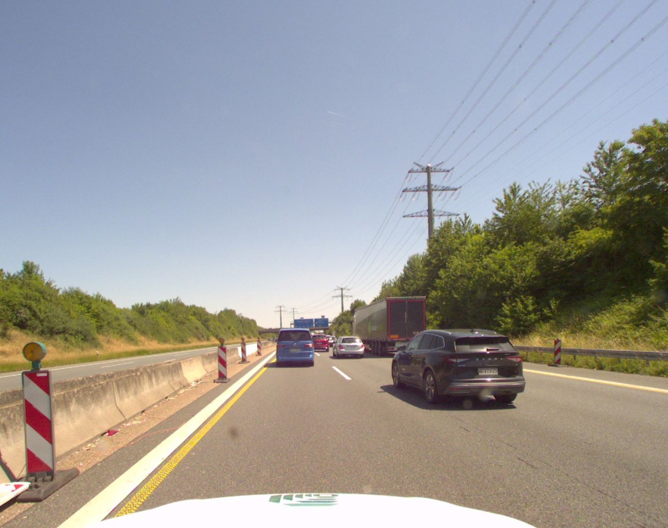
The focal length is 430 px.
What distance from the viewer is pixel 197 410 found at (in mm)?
8212

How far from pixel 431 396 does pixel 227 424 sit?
4432 mm

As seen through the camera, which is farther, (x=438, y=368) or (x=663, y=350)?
(x=663, y=350)

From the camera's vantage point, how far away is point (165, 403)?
30.4 ft

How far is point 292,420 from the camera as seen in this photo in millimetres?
7390

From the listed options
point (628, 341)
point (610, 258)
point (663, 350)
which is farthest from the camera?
point (610, 258)

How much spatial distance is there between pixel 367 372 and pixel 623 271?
66.6 feet

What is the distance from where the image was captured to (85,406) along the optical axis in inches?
235

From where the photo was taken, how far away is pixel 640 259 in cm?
2916

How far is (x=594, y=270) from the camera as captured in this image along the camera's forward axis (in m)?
30.9

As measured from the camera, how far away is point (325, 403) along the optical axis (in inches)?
356

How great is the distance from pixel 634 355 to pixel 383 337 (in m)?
14.7

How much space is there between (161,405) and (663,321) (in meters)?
20.9

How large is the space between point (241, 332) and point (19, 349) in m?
26.9

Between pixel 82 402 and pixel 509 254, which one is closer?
pixel 82 402

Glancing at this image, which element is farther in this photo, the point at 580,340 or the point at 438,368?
the point at 580,340

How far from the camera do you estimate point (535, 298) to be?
31.2 meters

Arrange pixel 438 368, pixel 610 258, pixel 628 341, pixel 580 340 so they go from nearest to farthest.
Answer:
pixel 438 368 < pixel 628 341 < pixel 580 340 < pixel 610 258

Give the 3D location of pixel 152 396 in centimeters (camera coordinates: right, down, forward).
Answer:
(-417, 295, 911)

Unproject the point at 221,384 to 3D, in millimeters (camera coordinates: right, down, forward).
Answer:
(-3582, 3753, 12875)

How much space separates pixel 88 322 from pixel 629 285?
54.3 metres

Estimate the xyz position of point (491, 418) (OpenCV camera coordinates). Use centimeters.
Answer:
(270, 265, 732)

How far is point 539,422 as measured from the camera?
6.97 m
